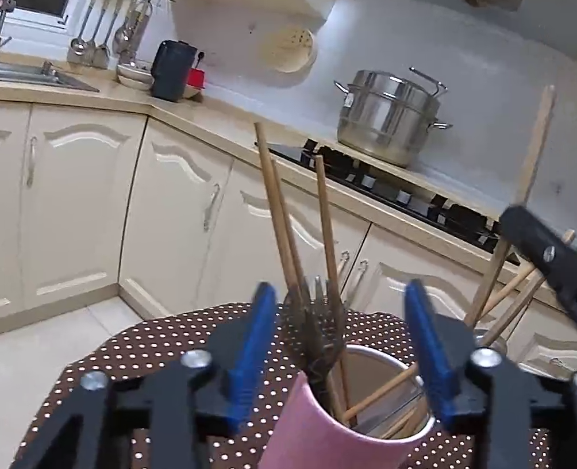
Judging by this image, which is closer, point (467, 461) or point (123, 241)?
point (467, 461)

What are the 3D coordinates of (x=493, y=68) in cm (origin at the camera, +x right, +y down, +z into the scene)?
(73.3, -59.6, 101.8)

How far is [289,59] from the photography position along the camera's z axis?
138.0 centimetres

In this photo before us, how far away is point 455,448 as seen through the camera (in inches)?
10.69

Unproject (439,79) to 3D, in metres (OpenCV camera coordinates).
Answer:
(0.549, -0.573, 1.129)

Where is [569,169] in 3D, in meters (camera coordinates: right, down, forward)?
(0.986, -0.209, 0.942)

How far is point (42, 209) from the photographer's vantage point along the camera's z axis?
2.841 ft

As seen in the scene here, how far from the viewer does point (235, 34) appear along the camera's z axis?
59.51 inches

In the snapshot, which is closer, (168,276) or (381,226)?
(381,226)

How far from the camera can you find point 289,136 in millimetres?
1277

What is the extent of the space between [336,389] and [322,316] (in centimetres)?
4.8

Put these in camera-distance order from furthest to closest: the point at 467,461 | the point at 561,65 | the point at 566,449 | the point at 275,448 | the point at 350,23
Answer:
1. the point at 350,23
2. the point at 561,65
3. the point at 467,461
4. the point at 275,448
5. the point at 566,449

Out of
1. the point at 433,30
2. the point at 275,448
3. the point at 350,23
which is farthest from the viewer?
the point at 350,23

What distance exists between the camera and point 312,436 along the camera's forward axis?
0.525 ft

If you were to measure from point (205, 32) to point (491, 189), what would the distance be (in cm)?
155.8

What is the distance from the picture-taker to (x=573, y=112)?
0.89 metres

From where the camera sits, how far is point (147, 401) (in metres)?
0.07

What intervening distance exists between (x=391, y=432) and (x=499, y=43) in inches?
52.99

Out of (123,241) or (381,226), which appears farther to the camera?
(123,241)

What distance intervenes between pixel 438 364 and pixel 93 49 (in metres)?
1.66

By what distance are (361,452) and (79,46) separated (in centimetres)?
162.1

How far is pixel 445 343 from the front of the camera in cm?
8.6

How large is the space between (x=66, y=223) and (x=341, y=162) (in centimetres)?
88.3
